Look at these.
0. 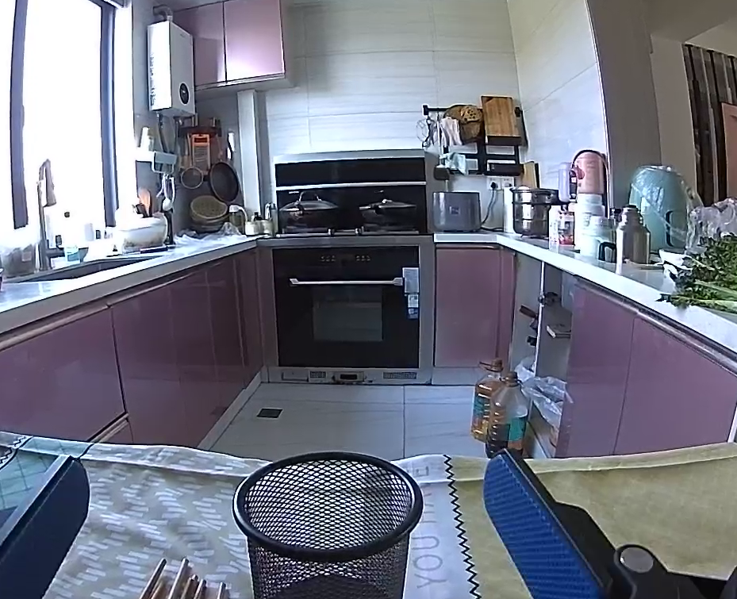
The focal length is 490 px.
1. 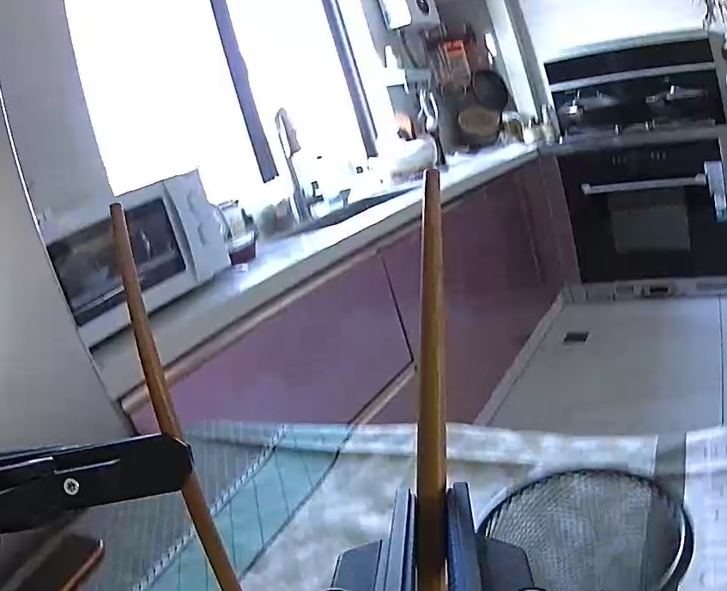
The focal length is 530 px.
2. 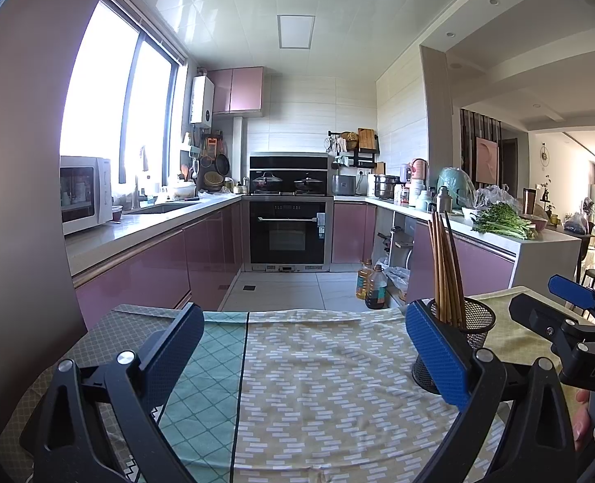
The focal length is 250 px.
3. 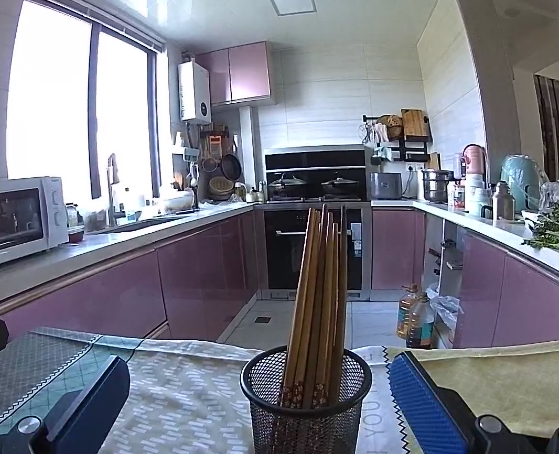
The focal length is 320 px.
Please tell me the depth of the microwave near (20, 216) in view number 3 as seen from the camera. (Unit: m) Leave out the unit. 0.75
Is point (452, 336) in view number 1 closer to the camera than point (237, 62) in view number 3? yep
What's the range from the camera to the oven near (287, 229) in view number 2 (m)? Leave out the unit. 2.50
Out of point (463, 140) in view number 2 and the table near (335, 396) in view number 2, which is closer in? table near (335, 396) in view number 2
